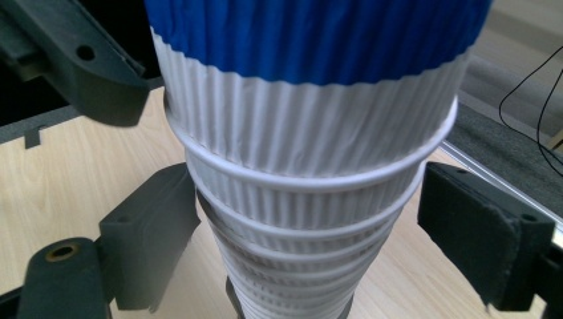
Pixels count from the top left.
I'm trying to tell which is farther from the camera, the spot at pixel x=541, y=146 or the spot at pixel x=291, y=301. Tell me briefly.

It would be the spot at pixel x=541, y=146.

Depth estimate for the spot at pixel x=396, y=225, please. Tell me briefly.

0.37 meters, roughly.

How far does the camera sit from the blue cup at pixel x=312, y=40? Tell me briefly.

Around 0.04 meters.

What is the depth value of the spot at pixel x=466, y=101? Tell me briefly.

Approximately 1.49 meters.

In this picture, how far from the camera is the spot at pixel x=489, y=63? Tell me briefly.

I'd estimate 1.38 meters.

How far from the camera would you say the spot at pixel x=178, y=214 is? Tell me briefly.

0.08 meters from the camera.

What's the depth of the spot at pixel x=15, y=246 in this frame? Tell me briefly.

The spot at pixel x=15, y=246 sits about 0.35 meters away.

